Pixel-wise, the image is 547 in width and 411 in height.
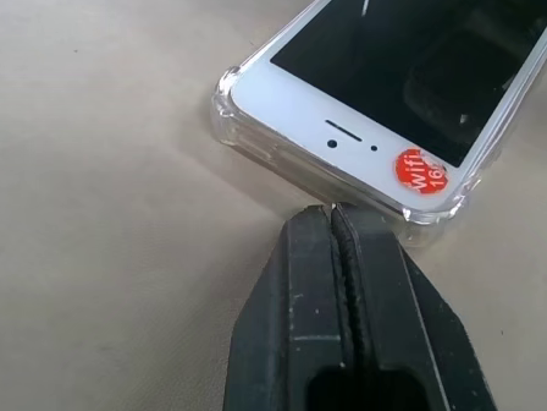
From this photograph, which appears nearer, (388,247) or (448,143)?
(388,247)

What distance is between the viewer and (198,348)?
0.291 feet

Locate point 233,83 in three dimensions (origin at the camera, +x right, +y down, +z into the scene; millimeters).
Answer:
(-9, -28, 111)

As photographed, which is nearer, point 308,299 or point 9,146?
point 308,299

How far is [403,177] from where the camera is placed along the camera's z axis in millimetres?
102

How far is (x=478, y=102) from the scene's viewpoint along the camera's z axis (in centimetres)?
11.5

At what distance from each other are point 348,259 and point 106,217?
0.056 m

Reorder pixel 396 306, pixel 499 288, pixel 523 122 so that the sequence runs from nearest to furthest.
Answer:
pixel 396 306 → pixel 499 288 → pixel 523 122

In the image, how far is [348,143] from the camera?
10.6 cm

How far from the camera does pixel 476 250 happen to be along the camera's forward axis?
106 mm

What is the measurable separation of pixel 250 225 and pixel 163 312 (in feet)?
0.085

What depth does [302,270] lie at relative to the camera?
6.9 centimetres

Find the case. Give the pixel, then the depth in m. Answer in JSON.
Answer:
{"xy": [232, 126], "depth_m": 0.110}

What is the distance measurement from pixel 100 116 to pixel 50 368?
5.8 cm

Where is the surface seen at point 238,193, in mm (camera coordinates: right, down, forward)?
(-8, -3, 108)

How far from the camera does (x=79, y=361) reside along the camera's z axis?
0.285ft

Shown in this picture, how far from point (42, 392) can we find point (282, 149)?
0.215ft

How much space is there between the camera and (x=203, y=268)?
0.098m
